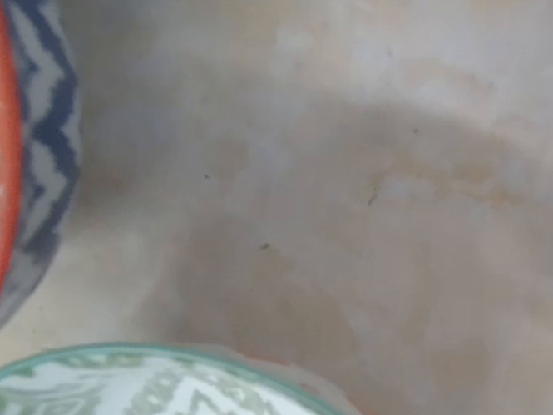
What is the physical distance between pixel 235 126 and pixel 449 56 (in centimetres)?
5.3

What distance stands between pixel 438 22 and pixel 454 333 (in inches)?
2.65

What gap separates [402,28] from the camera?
0.129 meters

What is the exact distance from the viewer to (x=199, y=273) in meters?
0.153

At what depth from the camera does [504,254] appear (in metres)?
0.126

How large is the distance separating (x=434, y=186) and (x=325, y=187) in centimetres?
2.6

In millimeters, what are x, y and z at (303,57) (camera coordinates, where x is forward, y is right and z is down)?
(138, 8, -31)

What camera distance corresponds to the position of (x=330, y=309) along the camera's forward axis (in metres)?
0.142

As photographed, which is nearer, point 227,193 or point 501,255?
point 501,255

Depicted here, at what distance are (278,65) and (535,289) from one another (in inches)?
3.05

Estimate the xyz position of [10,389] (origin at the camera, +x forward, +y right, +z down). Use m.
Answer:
(0.120, -0.049, 0.034)

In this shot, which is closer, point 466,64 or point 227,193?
point 466,64

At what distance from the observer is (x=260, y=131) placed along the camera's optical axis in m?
0.143

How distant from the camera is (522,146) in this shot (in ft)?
0.402

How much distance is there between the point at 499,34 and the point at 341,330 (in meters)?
0.075

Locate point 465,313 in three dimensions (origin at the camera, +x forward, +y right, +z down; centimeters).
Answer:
(13.1, 4.7, 2.4)

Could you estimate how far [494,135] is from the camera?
0.124m

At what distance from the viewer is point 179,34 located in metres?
0.147

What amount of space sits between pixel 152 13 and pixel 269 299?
6.7 cm

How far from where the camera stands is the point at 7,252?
4.19 inches
